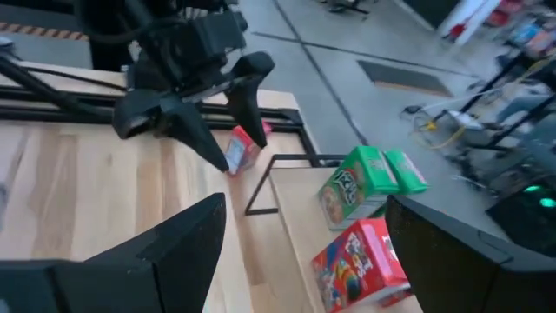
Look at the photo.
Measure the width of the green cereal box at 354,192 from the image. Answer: About 82 mm, judging by the image.
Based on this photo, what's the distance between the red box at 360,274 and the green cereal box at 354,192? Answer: 120 mm or so.
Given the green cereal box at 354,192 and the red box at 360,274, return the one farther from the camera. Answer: I think the green cereal box.
